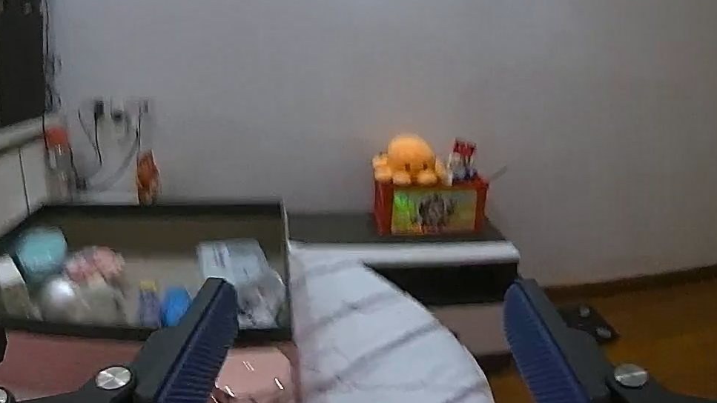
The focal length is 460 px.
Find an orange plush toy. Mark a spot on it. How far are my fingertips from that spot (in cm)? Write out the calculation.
Where the fingertips would meet: at (371, 295), depth ≈ 12.9 cm
Orange plush toy: at (411, 161), depth ≈ 130.9 cm
Forward = object depth − fingertip depth = 130.9 − 12.9 = 118.0 cm
Right of the fingertips ≈ 12.5 cm
Down from the fingertips ≈ -5.9 cm
Distance = √(forward² + right² + down²) = √(118.0² + 12.5² + (-5.9)²) = 118.8 cm
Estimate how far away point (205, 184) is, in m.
1.464
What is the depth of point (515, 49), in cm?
147.4
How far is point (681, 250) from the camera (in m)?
1.776
